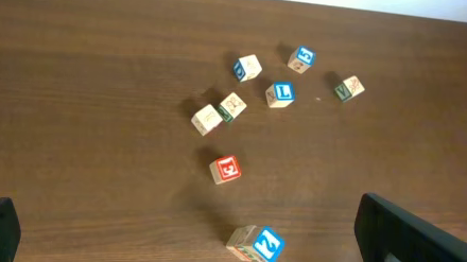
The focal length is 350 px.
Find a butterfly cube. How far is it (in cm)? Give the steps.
Position in the image: (279, 92)
Edge pixels: (265, 94), (294, 94)
Size in the image = 294 - 265 = 29 px
True size ≈ 4.4 cm
Distance = focal length · true size / size in the image = 350 · 4.4 / 29 = 53.1 cm
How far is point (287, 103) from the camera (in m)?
0.550
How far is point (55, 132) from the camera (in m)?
0.472
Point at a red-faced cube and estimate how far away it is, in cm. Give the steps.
Position in the image: (225, 170)
Edge pixels: (211, 173), (238, 165)
Size in the image = √((238 - 211)² + (173 - 165)²) = 28 px
True size ≈ 3.8 cm
Distance = focal length · true size / size in the image = 350 · 3.8 / 28 = 47.5 cm
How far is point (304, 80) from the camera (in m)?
0.599
